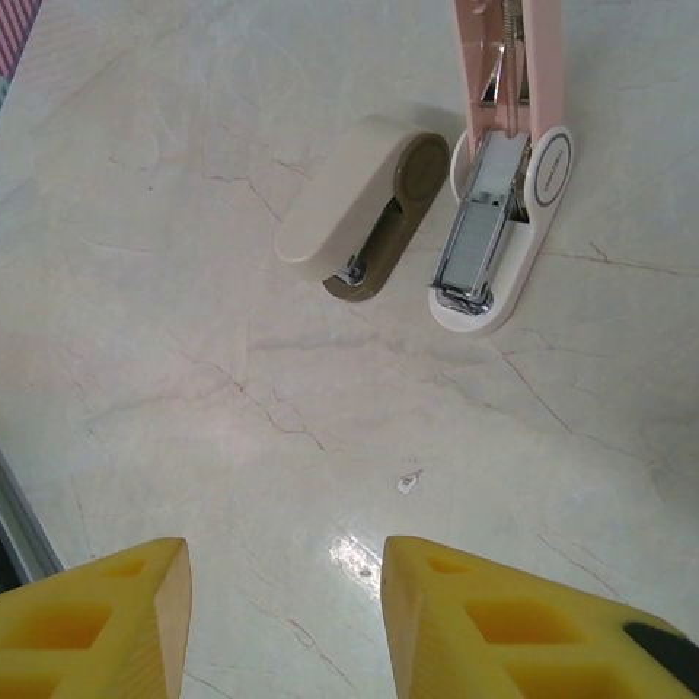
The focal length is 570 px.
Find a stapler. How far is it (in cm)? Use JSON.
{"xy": [516, 153], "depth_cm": 16.8}
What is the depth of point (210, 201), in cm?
29.4
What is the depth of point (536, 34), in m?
0.140
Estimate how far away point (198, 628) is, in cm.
24.5
